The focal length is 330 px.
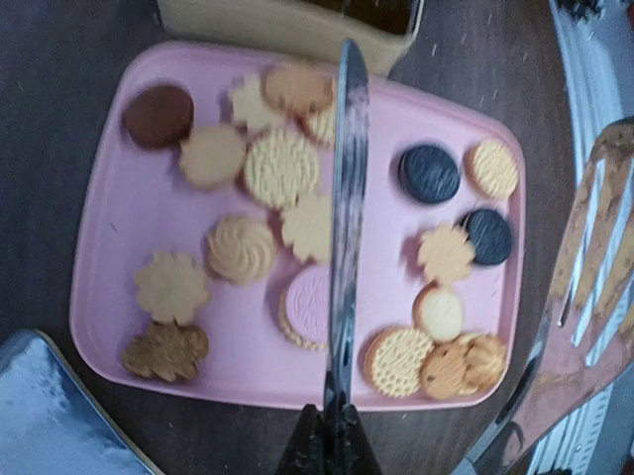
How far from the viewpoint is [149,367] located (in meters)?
0.168

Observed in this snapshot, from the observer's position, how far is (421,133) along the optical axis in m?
0.228

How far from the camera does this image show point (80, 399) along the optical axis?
16.4 cm

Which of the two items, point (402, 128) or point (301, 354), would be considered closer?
point (301, 354)

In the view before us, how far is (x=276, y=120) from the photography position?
19.2 centimetres

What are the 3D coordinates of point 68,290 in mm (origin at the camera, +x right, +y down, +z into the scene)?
(-166, 27, 170)

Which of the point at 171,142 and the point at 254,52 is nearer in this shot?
the point at 171,142

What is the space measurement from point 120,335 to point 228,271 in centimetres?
8.2

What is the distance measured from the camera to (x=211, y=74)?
19.4 cm

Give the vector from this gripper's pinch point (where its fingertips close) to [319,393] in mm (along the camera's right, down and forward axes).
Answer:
(-5, 40, 106)

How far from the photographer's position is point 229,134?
0.184 meters

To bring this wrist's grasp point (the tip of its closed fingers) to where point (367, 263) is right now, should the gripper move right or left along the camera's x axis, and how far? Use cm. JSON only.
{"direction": "right", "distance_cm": 2.5}

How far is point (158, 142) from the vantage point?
17.3cm

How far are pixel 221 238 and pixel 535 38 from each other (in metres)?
0.398

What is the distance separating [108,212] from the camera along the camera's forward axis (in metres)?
0.177

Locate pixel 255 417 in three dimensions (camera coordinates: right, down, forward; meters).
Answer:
(-0.046, 0.109, 0.193)

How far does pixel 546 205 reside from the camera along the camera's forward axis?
260mm

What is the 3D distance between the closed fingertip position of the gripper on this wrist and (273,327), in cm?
10.8

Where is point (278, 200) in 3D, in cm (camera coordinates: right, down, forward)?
(-2.8, -2.8, 19.2)

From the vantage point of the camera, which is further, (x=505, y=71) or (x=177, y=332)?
(x=505, y=71)

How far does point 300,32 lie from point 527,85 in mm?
239

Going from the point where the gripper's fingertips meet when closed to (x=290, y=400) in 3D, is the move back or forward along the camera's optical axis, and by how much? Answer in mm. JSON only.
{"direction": "forward", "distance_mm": 98}

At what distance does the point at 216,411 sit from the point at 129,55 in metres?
0.254

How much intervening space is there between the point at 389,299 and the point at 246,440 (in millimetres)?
135

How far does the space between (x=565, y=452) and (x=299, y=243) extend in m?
0.365
